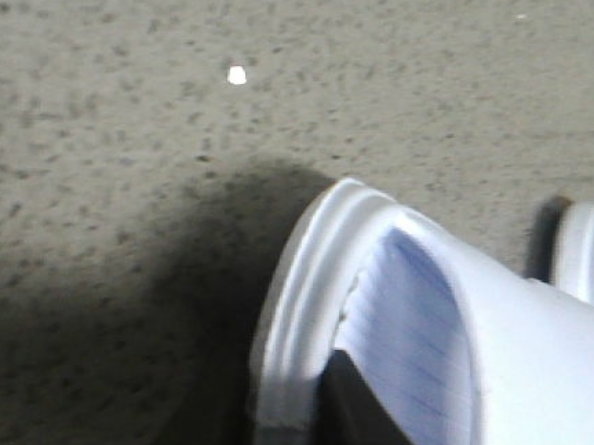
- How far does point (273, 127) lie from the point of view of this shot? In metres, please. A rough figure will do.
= 0.17
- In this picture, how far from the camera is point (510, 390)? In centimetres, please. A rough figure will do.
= 14
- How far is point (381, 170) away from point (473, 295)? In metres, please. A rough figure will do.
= 0.07
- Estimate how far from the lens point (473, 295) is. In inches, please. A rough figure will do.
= 6
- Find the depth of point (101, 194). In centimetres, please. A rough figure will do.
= 13
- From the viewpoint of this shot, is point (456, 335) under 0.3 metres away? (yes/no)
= Yes.
